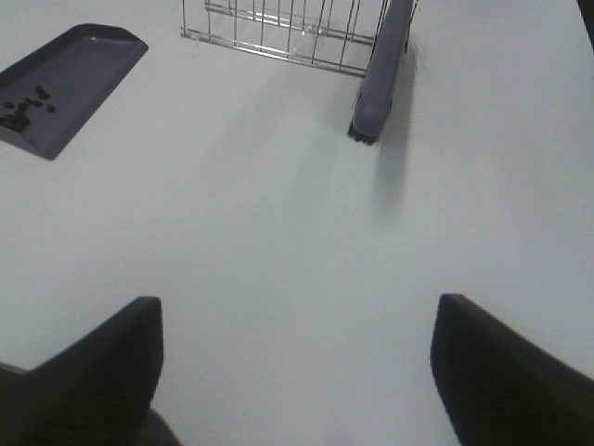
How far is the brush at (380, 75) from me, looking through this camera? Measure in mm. About 430 mm
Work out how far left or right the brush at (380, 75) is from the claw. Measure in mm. Right 84 mm
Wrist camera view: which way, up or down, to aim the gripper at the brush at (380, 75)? Up
